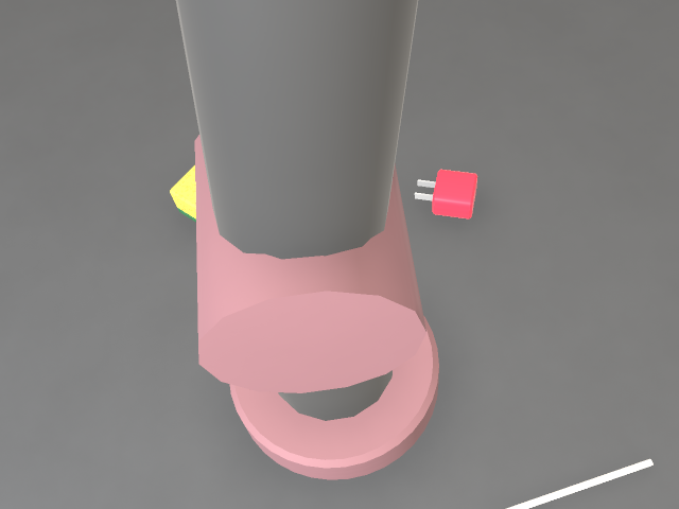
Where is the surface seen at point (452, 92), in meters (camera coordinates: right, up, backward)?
(0.099, 0.141, -0.691)

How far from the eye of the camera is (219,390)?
56.7 cm

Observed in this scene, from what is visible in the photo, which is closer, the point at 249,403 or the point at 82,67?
the point at 249,403

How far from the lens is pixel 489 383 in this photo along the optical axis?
55.0cm

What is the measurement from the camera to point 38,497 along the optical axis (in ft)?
1.767

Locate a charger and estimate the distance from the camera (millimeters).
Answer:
(451, 193), 606 millimeters

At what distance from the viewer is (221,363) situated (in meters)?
0.378

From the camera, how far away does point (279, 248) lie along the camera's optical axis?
13.12 inches

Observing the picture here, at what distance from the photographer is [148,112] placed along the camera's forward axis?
714 millimetres

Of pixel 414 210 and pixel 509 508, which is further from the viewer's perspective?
pixel 414 210

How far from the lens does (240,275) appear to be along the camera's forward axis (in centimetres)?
34.5

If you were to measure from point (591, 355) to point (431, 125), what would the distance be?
0.783 feet

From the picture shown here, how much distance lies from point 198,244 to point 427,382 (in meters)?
0.205

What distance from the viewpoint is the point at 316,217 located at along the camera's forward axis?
315 mm

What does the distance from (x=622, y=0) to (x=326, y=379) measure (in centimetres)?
51.4

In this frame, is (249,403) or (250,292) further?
(249,403)

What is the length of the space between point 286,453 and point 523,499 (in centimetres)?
15.4

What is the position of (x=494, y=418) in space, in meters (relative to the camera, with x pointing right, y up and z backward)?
(0.105, -0.111, -0.537)
